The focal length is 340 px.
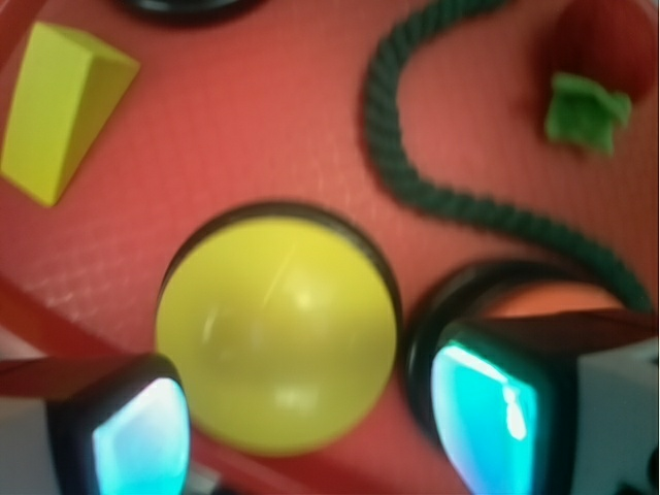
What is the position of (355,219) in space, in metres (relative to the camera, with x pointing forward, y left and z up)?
(0.128, -0.016, 0.013)

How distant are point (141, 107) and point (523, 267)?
15.2 cm

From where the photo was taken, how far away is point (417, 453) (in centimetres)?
13.2

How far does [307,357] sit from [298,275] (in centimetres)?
2.3

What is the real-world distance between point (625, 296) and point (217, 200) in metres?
0.17

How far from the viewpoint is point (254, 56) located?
12.5cm

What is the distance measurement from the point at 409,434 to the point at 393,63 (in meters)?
0.14

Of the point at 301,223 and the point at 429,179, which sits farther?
the point at 429,179

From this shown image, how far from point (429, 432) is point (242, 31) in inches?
6.48

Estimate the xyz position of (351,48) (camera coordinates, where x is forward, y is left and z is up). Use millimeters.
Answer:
(127, -14, 78)

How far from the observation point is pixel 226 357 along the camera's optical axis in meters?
0.10

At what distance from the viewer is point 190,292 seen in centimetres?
9.5

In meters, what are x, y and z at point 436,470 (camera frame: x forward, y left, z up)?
(0.133, -0.050, -0.089)

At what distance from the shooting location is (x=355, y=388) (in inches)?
3.81

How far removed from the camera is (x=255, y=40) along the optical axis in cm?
12.5

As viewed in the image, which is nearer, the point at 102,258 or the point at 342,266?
the point at 342,266

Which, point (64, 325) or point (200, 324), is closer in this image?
point (200, 324)

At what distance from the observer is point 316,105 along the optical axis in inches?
4.97

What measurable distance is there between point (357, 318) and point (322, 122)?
74 mm

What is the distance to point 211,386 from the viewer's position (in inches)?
3.75

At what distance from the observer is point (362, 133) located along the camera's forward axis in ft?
0.42
